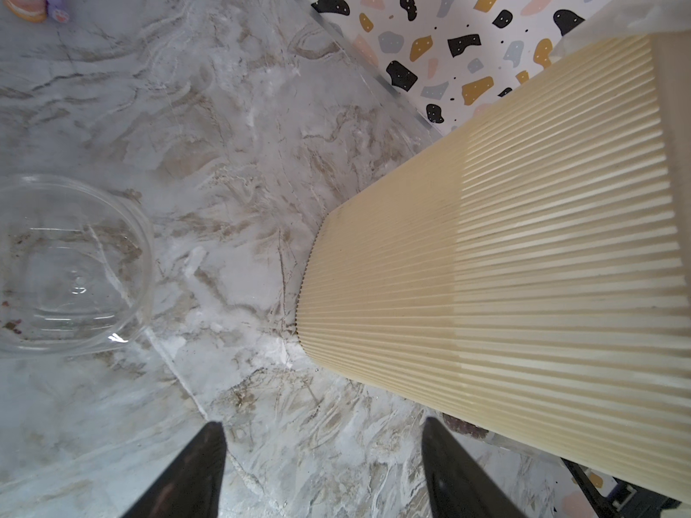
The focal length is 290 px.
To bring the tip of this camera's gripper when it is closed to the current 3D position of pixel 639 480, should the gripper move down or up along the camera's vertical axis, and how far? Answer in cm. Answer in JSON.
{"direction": "down", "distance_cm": 2.6}

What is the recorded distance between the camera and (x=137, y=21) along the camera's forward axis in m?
0.266

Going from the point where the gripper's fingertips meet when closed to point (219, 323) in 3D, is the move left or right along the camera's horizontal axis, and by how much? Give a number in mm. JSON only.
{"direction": "left", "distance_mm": 115}

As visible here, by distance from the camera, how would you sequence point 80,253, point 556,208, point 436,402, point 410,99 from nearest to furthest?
point 556,208
point 436,402
point 80,253
point 410,99

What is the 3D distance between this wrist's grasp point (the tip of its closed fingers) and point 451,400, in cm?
11.0

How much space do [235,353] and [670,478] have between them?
278 millimetres

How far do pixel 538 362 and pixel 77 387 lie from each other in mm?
295

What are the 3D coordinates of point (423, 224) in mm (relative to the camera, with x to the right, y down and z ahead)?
(52, -21, 201)

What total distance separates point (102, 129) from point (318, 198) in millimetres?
219

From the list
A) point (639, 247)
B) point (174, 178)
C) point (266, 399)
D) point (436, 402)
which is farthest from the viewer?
point (266, 399)

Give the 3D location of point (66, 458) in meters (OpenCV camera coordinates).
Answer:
(-0.200, 0.134, 0.190)

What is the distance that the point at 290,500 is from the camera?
288 millimetres

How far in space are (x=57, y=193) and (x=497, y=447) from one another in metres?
0.700

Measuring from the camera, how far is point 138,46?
0.263 m

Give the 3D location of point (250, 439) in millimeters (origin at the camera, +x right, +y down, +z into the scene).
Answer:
(-93, 165, 272)

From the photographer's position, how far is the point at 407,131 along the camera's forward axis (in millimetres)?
508

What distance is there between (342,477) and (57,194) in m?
0.377

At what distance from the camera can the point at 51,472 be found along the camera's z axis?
0.184 m

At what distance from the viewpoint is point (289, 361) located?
0.311m

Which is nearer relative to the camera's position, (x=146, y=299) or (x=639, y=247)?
(x=639, y=247)

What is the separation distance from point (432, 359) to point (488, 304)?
4.8 cm

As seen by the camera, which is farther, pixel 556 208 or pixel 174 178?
pixel 174 178

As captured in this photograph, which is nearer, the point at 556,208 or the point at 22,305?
the point at 556,208

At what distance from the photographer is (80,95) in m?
0.229

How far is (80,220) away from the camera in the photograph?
0.216 m

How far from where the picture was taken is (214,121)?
29.8cm

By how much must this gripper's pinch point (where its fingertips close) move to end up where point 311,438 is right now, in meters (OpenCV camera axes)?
(-0.032, 0.132, 0.219)
